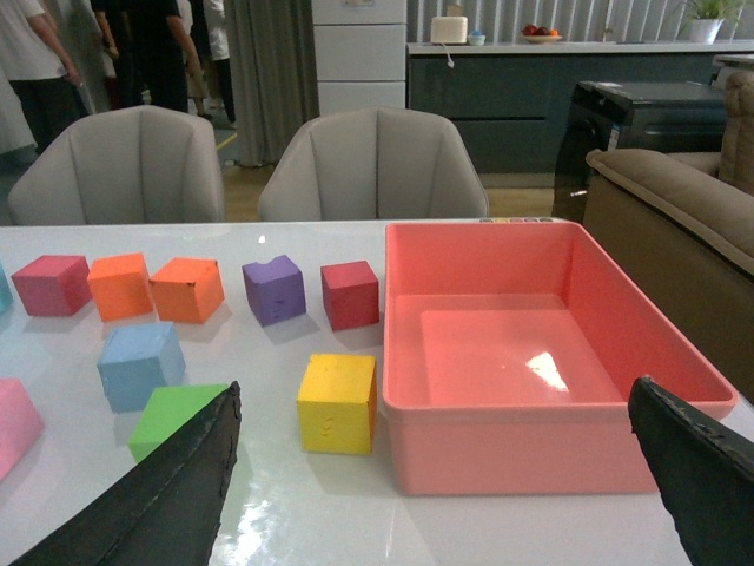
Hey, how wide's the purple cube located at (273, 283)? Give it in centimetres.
6.9 cm
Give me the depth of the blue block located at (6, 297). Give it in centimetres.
63.0 cm
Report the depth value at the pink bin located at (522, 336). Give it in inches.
21.9 in
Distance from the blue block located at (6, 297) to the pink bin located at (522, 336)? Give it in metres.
0.681 m
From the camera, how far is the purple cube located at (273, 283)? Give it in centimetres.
56.1 cm
